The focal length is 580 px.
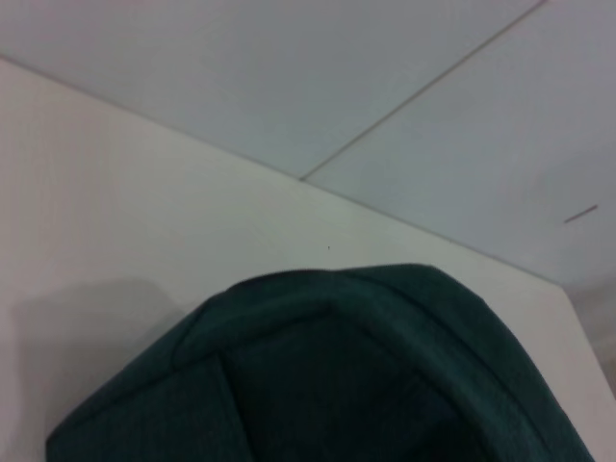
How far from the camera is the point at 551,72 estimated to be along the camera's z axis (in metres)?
0.472

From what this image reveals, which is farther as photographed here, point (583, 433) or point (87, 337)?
point (583, 433)

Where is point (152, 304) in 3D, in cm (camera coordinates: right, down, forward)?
(-9.1, 4.3, 35.8)

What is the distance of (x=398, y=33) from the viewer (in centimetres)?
40.2

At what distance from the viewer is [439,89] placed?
1.516ft

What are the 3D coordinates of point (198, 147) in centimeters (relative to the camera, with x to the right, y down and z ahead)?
(-8.1, -6.7, 46.0)

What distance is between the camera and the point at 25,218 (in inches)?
12.73

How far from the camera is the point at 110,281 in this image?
0.343 metres

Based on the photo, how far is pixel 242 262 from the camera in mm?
435

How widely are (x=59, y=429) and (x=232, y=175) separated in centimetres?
25.0

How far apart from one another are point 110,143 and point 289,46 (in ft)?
0.446

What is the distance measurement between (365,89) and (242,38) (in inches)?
4.33

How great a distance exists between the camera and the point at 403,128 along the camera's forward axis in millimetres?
499

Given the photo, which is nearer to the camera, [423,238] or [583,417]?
[423,238]

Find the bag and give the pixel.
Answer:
[336,374]

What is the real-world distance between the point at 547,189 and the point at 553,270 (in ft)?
0.947

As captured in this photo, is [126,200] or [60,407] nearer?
[60,407]

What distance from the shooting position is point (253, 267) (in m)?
0.440
